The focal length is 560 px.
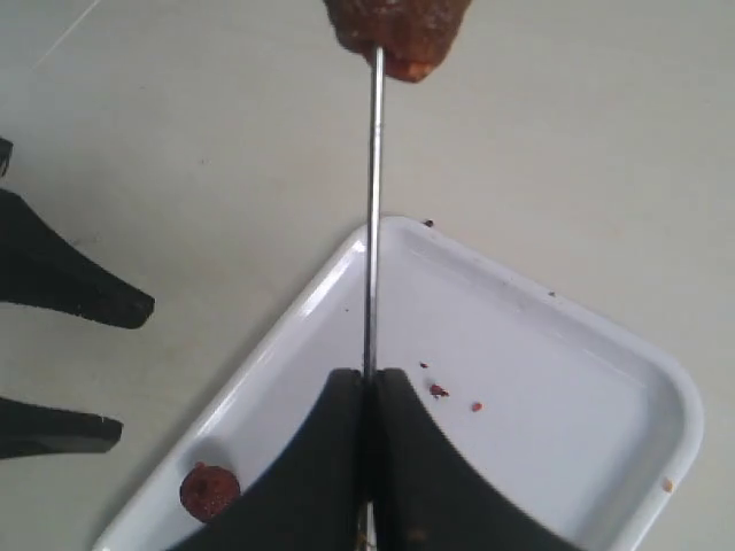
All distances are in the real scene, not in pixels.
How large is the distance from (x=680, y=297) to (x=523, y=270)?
65mm

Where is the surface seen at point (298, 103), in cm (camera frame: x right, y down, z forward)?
(-4.9, -10.9, 41.4)

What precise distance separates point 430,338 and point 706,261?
0.121 meters

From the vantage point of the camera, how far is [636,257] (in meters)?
0.249

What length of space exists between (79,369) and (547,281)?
0.984ft

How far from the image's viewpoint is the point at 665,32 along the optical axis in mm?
307

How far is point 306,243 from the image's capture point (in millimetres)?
340

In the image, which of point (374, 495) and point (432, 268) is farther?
point (432, 268)

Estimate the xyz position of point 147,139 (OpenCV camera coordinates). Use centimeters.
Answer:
(-18.4, -9.6, 48.3)

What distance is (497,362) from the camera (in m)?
0.250

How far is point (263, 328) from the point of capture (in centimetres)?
32.2

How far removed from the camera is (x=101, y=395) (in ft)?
1.158

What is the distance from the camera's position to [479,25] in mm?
370

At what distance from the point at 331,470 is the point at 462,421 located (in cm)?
17.7

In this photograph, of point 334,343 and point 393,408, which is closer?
point 393,408

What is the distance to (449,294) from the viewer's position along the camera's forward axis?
10.93 inches

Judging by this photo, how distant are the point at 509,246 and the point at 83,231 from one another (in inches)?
13.56

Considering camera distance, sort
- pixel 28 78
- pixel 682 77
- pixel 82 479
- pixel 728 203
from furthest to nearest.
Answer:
1. pixel 28 78
2. pixel 82 479
3. pixel 682 77
4. pixel 728 203

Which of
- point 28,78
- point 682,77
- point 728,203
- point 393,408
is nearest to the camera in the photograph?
point 393,408

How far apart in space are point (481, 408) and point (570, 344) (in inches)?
1.81

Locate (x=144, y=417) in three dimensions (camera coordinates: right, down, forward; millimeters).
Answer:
(-127, 95, 328)

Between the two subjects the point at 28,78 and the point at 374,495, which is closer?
the point at 374,495

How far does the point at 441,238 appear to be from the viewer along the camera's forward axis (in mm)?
289
